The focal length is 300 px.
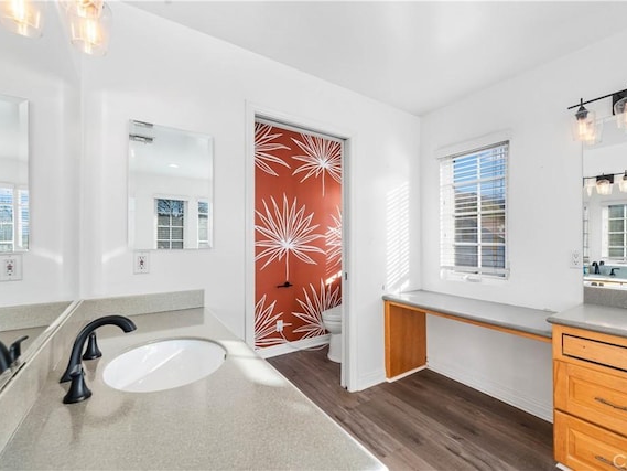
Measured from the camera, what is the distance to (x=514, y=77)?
2.23 metres

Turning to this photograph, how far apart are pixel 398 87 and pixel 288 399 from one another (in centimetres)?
243

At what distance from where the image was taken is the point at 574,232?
6.33ft

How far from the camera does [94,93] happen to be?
1.48 metres

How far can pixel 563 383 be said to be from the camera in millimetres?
1535

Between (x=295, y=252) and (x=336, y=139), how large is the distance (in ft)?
4.42

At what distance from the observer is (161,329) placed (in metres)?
1.31

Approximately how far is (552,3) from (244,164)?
1878 millimetres

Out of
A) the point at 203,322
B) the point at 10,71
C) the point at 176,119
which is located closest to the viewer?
the point at 10,71

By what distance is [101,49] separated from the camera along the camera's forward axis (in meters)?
0.97

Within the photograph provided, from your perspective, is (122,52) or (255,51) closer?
(122,52)

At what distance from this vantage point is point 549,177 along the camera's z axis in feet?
6.74

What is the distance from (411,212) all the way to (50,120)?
2593mm

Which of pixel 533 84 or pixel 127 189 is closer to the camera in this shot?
pixel 127 189

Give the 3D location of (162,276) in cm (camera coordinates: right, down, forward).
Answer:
(-80, 22, 163)

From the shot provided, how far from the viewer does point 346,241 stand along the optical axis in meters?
2.45

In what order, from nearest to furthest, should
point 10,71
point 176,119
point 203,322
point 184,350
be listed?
point 10,71 → point 184,350 → point 203,322 → point 176,119

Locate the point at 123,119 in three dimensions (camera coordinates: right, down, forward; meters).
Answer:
(-0.96, -0.59, 1.55)

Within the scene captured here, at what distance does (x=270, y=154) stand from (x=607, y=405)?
3045mm

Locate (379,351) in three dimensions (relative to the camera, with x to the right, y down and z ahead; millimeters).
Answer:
(580, 1011, 2594)

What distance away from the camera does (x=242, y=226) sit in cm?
187

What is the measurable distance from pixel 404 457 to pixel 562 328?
1.12 metres

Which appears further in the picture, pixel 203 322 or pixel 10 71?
pixel 203 322
